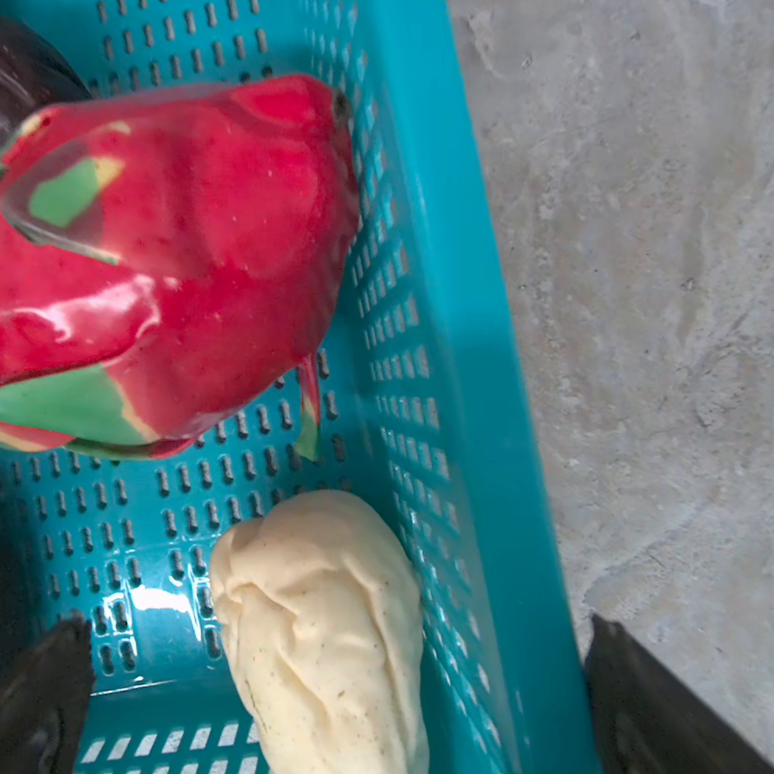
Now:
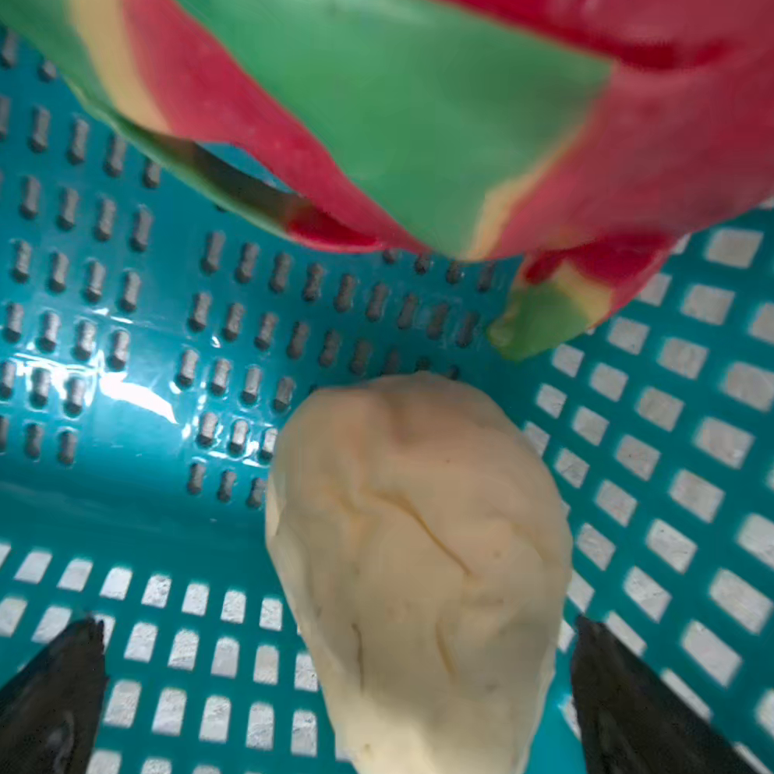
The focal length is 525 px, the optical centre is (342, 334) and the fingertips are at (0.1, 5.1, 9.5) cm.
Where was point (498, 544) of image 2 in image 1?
[302, 584]
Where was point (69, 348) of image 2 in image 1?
[108, 583]
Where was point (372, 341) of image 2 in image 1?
[282, 487]
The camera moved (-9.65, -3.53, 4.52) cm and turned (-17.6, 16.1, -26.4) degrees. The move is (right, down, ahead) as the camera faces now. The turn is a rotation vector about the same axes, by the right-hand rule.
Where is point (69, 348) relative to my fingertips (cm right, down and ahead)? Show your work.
Match in image 1: (108, 583)
Lens distortion: small
Corrected for the turn = (108, 583) rotated by (17.6, -16.1, 26.4) degrees = (-139, 262)
Shift in x = -139 − 69 = -208 px
Pixels from centre = -139 − 342 = -481 px
Depth = (focal length × move right − pixels from centre × move ahead) ÷ shift = (525 × (-9.65) − (-481) × 4.52) ÷ (-208) = (-5066.25 − (-2174.12)) ÷ (-208) = -2892.13 ÷ (-208) = 13.9 cm
Right of the camera = (x − centre x) × depth ÷ focal length = (69 − 342) × 13.9 ÷ 525 = -7.2 cm
Down from the camera = (y − centre y) × depth ÷ focal length = (348 − 334) × 13.9 ÷ 525 = 0.4 cm
From the fingertips = (right, down, depth) − fingertips = (-7.2, 0.4, 13.9) − (0.1, 5.1, 9.5) = (-7.3, -4.7, 4.4) cm
Between the fingers? no
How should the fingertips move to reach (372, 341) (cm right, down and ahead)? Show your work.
Match in image 1: (282, 487)
Lens distortion: small
Corrected for the turn = (282, 487) rotated by (17.6, -16.1, 26.4) degrees = (102, 252)
Shift in x = 102 − 372 = -270 px
Pixels from centre = 102 − 342 = -240 px
Depth = (focal length × move right − pixels from centre × move ahead) ÷ shift = (525 × (-9.65) − (-240) × 4.52) ÷ (-270) = (-5066.25 − (-1084.8)) ÷ (-270) = -3981.45 ÷ (-270) = 14.7 cm
Right of the camera = (x − centre x) × depth ÷ focal length = (372 − 342) × 14.7 ÷ 525 = 0.8 cm
Down from the camera = (y − centre y) × depth ÷ focal length = (341 − 334) × 14.7 ÷ 525 = 0.2 cm
From the fingertips = (right, down, depth) − fingertips = (0.8, 0.2, 14.7) − (0.1, 5.1, 9.5) = (0.7, -4.9, 5.2) cm
Between the fingers? no
